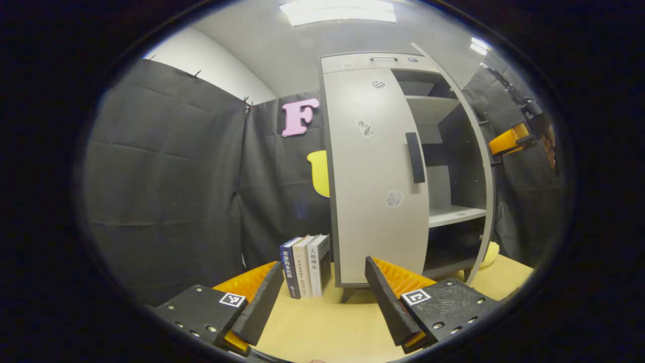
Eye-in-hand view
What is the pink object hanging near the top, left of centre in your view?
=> A letter F
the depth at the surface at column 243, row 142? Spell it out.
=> one hundred twenty centimetres
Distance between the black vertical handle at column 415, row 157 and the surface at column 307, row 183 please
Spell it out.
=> eighty-three centimetres
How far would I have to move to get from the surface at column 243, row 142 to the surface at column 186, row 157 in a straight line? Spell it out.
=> fifty-six centimetres
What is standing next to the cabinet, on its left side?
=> A few upright books are standing next to the cabinet.
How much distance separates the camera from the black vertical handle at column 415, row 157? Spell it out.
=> thirty-eight centimetres
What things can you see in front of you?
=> I can see a cabinet, some books, a pink letter F, a yellow shape, black curtains and my gripper's fingers.
